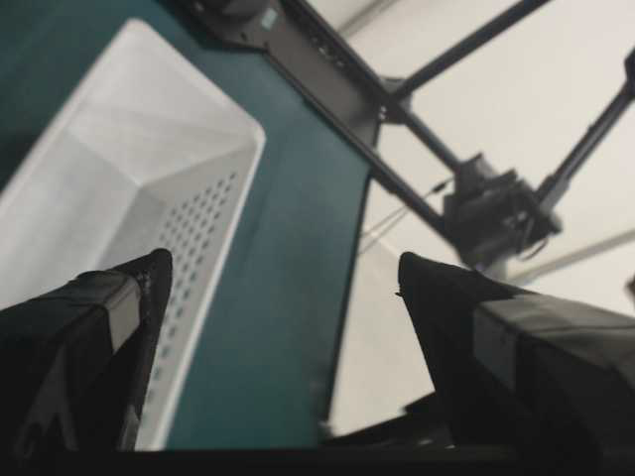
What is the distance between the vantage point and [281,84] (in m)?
0.794

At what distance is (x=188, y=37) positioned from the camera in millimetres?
693

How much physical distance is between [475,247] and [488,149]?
2.499ft

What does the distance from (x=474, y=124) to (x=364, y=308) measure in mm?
700

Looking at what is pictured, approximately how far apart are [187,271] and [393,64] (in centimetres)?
116.1

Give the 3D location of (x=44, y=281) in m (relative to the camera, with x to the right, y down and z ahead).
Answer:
(-0.193, 0.034, 0.474)

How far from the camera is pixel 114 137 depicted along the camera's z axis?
54.0 cm

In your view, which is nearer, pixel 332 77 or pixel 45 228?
pixel 45 228

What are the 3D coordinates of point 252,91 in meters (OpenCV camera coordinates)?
(-0.058, -0.168, 0.740)

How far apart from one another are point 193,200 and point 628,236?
1.654m

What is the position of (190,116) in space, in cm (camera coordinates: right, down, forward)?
(-9.2, -9.8, 52.0)

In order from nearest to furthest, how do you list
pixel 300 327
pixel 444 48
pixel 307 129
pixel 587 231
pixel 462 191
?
pixel 300 327, pixel 307 129, pixel 462 191, pixel 444 48, pixel 587 231

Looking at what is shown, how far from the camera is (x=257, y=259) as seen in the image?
639 mm

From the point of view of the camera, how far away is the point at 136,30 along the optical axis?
0.472m

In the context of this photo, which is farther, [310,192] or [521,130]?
[521,130]

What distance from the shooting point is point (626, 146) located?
5.302ft

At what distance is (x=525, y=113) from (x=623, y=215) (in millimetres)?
500

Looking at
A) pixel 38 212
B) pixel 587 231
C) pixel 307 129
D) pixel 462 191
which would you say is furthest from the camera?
pixel 587 231

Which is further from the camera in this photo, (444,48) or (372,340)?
(372,340)

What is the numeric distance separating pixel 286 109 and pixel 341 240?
0.576 feet

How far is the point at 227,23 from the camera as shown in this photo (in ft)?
2.387

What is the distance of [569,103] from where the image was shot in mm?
1494

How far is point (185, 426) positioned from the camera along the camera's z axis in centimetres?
49.8
